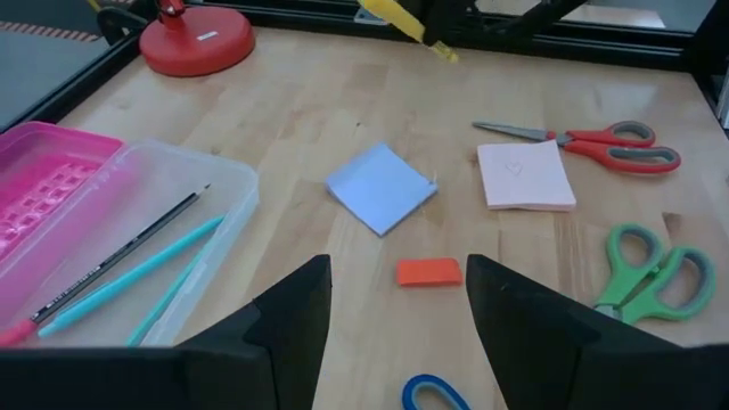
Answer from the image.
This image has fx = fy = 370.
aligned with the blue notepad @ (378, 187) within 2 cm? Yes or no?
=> No.
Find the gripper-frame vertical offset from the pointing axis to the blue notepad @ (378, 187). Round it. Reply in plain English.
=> It's 4 cm down in the gripper's frame.
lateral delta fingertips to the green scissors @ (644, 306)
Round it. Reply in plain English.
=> Around 19 cm right.
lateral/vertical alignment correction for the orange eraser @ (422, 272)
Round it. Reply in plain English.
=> Translate 3 cm right and 9 cm down.
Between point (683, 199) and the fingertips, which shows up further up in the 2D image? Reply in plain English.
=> Point (683, 199) is further up in the 2D image.
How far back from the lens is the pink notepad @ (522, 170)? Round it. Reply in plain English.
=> The depth is 34 cm.
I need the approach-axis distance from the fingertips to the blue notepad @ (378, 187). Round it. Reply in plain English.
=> 23 cm along the approach axis.
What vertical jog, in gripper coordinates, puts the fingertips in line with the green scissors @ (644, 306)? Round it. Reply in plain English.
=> It's 10 cm down in the gripper's frame.
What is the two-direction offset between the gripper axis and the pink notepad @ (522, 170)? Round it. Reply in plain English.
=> Go 13 cm right and 3 cm down.
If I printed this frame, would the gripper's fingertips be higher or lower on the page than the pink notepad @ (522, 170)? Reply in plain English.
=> In the frame, the gripper's fingertips appear lower than the pink notepad @ (522, 170).
